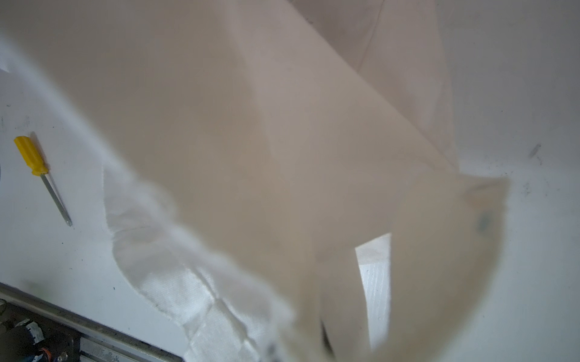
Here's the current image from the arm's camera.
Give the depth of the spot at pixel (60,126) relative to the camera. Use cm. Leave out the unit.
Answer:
32.7
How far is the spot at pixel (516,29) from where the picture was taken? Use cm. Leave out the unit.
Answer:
18.7
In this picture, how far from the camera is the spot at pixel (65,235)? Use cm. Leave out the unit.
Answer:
33.5
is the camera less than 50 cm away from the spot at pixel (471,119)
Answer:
Yes.
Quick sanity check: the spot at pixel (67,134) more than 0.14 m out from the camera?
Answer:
Yes.
